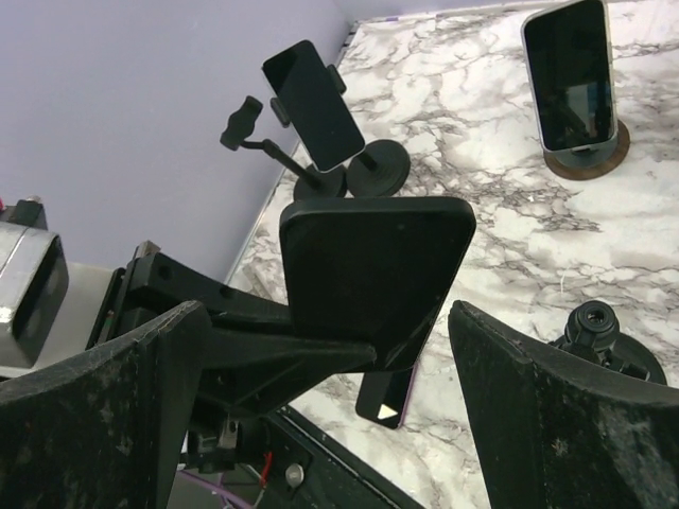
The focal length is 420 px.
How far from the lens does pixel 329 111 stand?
50.3 centimetres

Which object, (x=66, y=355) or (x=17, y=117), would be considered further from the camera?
(x=17, y=117)

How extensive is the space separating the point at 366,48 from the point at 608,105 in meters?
0.517

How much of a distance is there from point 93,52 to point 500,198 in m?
0.599

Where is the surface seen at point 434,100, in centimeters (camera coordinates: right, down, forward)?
(14.9, -25.7, 67.5)

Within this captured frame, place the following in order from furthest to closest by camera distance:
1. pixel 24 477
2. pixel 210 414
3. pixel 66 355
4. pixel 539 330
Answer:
pixel 539 330, pixel 210 414, pixel 66 355, pixel 24 477

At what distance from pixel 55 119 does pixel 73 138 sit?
32 mm

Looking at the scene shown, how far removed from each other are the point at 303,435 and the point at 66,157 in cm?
52.5

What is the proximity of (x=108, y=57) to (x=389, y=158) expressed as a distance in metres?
0.438

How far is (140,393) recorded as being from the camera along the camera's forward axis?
0.099 m

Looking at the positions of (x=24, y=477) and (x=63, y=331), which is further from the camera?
(x=63, y=331)

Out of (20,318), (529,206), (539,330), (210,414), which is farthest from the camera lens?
(529,206)

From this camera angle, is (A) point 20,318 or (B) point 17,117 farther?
(B) point 17,117

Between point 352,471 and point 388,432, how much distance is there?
0.241 ft

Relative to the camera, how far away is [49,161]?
0.575 m

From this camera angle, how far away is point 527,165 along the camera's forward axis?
0.551 metres

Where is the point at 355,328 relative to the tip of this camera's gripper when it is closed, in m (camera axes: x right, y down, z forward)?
(0.012, 0.016, 0.057)

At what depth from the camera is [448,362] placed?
521mm

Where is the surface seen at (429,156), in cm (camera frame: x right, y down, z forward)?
(13.4, -15.7, 64.3)

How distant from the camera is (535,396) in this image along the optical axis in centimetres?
8.3

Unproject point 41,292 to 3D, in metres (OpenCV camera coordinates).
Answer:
(-0.114, 0.013, 0.156)

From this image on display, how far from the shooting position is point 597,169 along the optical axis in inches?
19.53

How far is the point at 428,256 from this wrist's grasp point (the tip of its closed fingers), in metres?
0.045

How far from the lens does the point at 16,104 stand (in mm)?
532

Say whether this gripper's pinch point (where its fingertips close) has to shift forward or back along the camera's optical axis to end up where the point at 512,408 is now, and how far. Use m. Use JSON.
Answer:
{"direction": "back", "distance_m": 0.056}

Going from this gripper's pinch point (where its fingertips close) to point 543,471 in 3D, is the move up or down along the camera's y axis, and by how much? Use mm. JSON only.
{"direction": "down", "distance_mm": 22}

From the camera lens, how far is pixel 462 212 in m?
0.144
